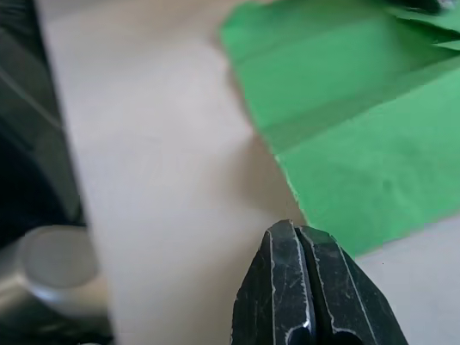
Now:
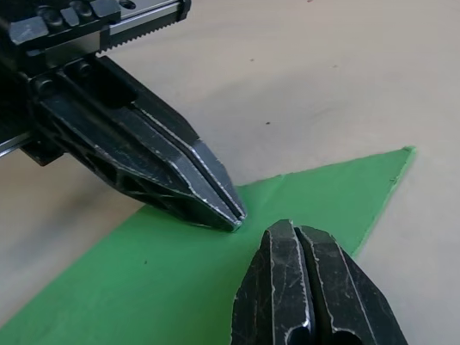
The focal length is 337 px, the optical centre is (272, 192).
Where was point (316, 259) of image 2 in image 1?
on the gripper
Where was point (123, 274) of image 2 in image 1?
[351, 51]
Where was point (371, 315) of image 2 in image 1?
on the gripper
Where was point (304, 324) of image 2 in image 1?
on the gripper
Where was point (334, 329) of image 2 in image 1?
on the gripper
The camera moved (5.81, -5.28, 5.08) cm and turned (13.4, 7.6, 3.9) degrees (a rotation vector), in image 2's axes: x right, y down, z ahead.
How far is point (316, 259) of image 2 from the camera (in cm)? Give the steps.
Same point in image 1: it moves with the camera, so can't triangulate
Depth by eye ≈ 7.3 cm
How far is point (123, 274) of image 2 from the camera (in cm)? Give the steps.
Same point in image 1: (351, 51)
Lens distortion: small
Corrected for the turn = (351, 51) rotated by (-13.4, -7.6, -3.9) degrees = (295, 136)
Disparity in x = 295 − 123 = 172 px
Pixels from centre = 295 − 272 = 23 px
Depth = (focal length × move right − pixels from centre × move ahead) / disparity = (337 × 5.81 − 23 × 5.08) / 172 = (1957.97 − 116.84) / 172 = 1841.13 / 172 = 10.7 cm
